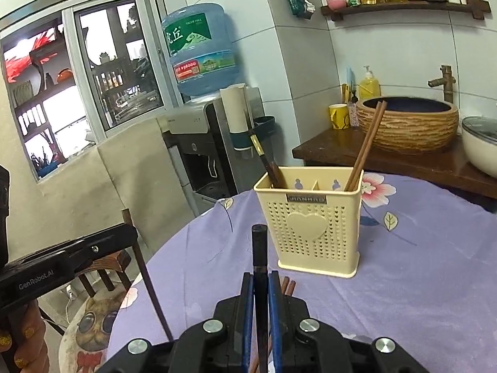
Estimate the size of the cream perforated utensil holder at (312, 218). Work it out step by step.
True size: about 16.5 cm
Edge pixels: (304, 271), (308, 167)
Size in pixels = sqrt((308 - 304)^2 + (271 - 167)^2) = 104 px
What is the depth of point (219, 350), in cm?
7.3
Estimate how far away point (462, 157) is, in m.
0.570
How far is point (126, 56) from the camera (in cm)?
85.8
